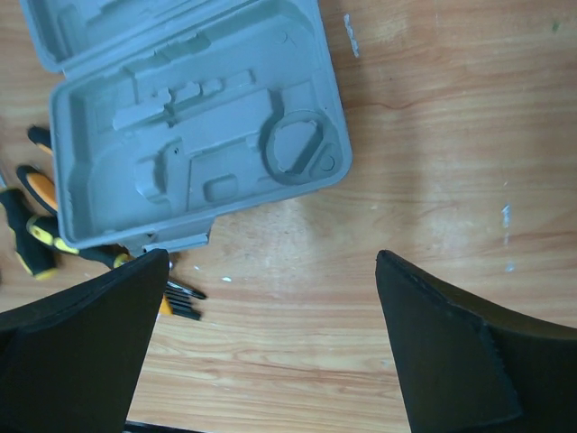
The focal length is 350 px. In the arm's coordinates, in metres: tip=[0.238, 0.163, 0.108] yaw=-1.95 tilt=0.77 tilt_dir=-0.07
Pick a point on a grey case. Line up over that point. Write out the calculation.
Grey case: at (196, 110)
Going straight down, the gripper lands at: (316, 224)
Gap right in the picture ≈ -0.073 m
Gap up in the picture ≈ 0.074 m
Picture right, in the arm's axes = (cos(yaw), sin(yaw)) = (cos(-1.95), sin(-1.95)) = (-0.370, -0.929)
Picture up, in the arm's axes = (-sin(yaw), cos(yaw)) = (0.929, -0.370)
Move = gap right × picture right + gap up × picture up = -0.073 × (-0.370, -0.929) + 0.074 × (0.929, -0.370) = (0.096, 0.040) m
New position = tip + move = (0.238, 0.163) + (0.096, 0.040) = (0.334, 0.203) m
Distance to move = √(0.096² + 0.040²) = 0.104 m
Lined up before moving (within 0.02 m)? 0.104 ≥ 0.02, so no
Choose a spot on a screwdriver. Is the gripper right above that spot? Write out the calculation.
Screwdriver: at (37, 259)
Going straight down, the gripper lands at: (316, 224)
Gap right in the picture ≈ -0.229 m
Gap up in the picture ≈ -0.038 m
Picture right, in the arm's axes = (cos(yaw), sin(yaw)) = (cos(-1.95), sin(-1.95)) = (-0.370, -0.929)
Picture up, in the arm's axes = (-sin(yaw), cos(yaw)) = (0.929, -0.370)
Move = gap right × picture right + gap up × picture up = -0.229 × (-0.370, -0.929) + (-0.038) × (0.929, -0.370) = (0.049, 0.227) m
New position = tip + move = (0.238, 0.163) + (0.049, 0.227) = (0.287, 0.390) m
Distance to move = √(0.049² + 0.227²) = 0.232 m
Lined up (within 0.02 m)? 0.232 ≥ 0.02, so no
